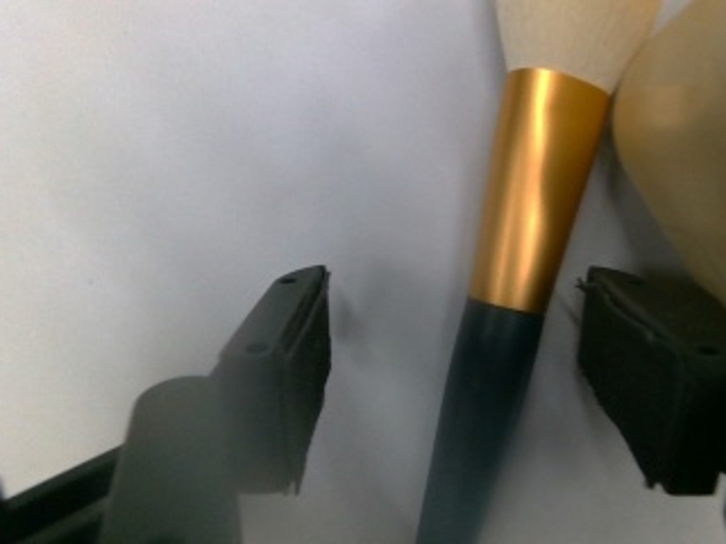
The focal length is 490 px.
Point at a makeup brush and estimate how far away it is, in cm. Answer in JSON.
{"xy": [570, 39], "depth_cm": 9.1}
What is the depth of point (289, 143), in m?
0.112
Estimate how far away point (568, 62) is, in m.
0.093
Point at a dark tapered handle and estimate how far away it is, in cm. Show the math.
Location: (497, 338)
Opposite edges: (441, 419), (509, 437)
Apparent span = sqrt((509 - 441)^2 + (437 - 419)^2) = 70 px
Actual span: about 1.5 cm
Distance = focal length * actual span / apparent span = 490 * 1.5 / 70 = 10.5 cm
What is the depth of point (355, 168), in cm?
11.2
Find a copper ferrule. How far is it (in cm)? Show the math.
Location: (554, 107)
Opposite edges: (503, 306), (562, 73)
Apparent span = sqrt((562 - 503)^2 + (306 - 73)^2) = 240 px
Actual span: about 4.6 cm
Distance = focal length * actual span / apparent span = 490 * 4.6 / 240 = 9.4 cm
